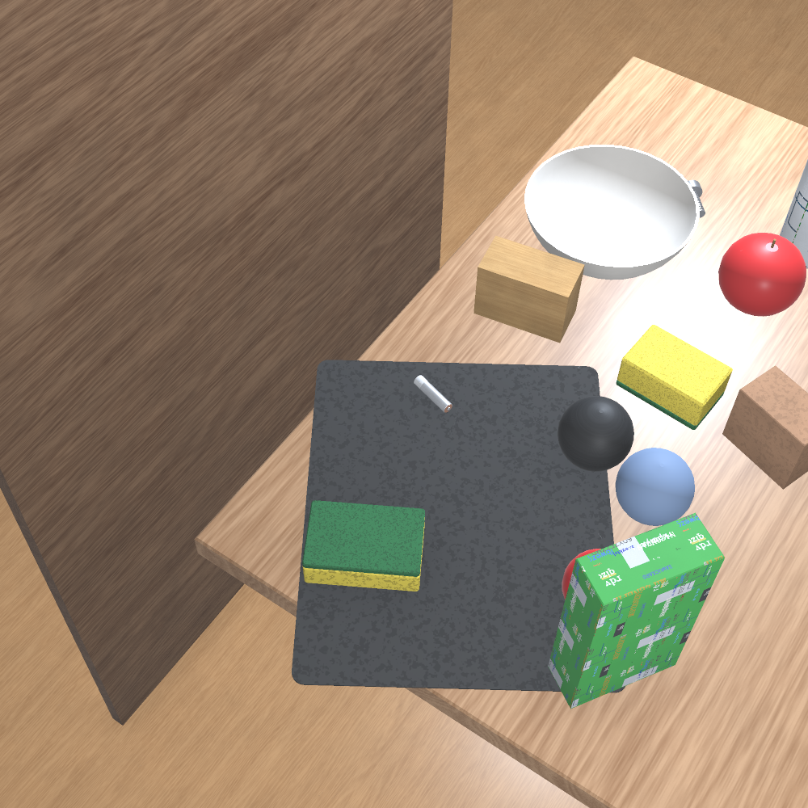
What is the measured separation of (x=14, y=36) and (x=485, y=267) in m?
0.456

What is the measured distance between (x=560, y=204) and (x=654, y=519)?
15.54 inches

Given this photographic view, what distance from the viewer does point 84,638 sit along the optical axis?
59.31 inches

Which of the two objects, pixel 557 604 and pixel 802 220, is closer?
pixel 557 604

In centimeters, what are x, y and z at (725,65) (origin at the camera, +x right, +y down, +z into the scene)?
(71.8, -75.8, 265.6)

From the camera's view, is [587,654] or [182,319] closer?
[587,654]

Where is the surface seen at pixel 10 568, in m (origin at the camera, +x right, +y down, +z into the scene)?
(-0.625, 0.261, 1.886)

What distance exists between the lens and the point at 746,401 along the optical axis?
1037 mm

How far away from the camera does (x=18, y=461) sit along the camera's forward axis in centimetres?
120.7

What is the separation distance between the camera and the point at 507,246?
44.83 inches

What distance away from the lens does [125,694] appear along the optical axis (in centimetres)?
169.1

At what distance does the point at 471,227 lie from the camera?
2346 mm

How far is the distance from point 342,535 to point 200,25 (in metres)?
0.508

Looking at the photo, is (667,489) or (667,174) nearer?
(667,489)

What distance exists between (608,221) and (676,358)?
21.8 cm

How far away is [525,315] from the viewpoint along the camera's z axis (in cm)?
114.6

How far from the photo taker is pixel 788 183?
1.291 meters
